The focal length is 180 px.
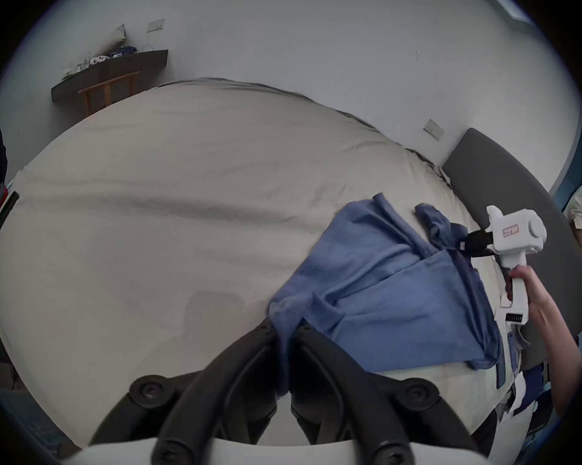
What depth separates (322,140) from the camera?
19.61 inches

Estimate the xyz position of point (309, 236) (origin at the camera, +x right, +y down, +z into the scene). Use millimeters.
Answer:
(24, 5, 237)

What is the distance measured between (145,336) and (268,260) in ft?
0.479

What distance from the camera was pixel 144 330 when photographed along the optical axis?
0.111 meters

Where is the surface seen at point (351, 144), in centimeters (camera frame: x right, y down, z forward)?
(21.1, -30.5, 57.4)

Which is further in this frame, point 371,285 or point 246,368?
point 371,285

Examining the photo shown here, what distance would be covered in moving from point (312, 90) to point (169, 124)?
0.998 metres

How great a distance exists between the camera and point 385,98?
0.903 meters

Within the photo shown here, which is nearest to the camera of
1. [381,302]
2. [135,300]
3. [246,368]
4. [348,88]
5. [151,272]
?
[246,368]

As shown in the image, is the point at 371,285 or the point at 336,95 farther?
the point at 336,95

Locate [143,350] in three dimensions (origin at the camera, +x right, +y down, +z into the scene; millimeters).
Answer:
(-125, 100, 100)

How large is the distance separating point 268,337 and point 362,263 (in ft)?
0.582

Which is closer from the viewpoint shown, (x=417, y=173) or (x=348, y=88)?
(x=417, y=173)

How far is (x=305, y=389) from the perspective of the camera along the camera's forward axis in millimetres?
69

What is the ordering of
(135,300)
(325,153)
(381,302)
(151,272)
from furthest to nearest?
1. (325,153)
2. (381,302)
3. (151,272)
4. (135,300)

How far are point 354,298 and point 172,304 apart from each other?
190mm

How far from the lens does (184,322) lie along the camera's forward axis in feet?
0.429

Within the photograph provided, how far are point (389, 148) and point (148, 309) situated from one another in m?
1.050

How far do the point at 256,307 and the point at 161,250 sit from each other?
11.6cm

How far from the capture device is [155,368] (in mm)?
96

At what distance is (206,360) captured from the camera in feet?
0.385

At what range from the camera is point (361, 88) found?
893 millimetres

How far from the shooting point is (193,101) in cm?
48.7
